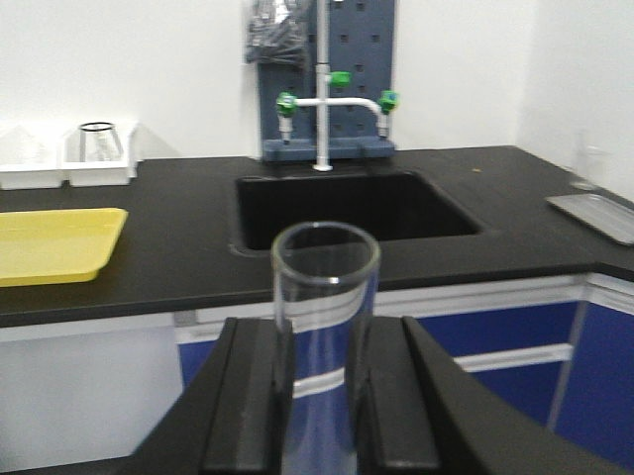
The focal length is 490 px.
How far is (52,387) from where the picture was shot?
0.94 m

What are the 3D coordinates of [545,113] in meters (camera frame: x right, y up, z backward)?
(0.686, 0.330, -1.485)

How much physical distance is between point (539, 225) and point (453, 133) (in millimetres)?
605

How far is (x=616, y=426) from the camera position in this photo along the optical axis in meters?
1.04

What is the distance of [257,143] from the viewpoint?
147.5cm

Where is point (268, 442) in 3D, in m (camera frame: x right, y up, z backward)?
(-0.008, -0.036, -0.081)

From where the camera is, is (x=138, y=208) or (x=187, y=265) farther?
(x=138, y=208)

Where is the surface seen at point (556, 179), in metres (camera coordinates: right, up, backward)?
(0.651, 0.117, -1.345)

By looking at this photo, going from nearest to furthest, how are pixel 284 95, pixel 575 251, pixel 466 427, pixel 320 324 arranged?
1. pixel 466 427
2. pixel 320 324
3. pixel 575 251
4. pixel 284 95

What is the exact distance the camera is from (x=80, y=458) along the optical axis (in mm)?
1122

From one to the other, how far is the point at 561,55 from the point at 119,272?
4.246 feet

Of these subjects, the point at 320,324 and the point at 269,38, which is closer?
the point at 320,324

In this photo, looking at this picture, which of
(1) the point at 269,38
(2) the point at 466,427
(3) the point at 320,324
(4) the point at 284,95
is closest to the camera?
(2) the point at 466,427

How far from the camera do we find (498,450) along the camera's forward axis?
6.9cm

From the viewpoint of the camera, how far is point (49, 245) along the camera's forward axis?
932mm

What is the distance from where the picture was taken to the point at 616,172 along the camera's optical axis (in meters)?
1.23

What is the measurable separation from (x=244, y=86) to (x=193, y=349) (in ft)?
2.70

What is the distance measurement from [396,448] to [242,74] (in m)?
1.41

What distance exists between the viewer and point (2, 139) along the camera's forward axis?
1.22 m

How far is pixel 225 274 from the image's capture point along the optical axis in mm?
854

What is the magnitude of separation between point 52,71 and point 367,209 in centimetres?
91.6

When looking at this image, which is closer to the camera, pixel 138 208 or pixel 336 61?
pixel 138 208

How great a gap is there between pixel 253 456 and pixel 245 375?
2.1cm
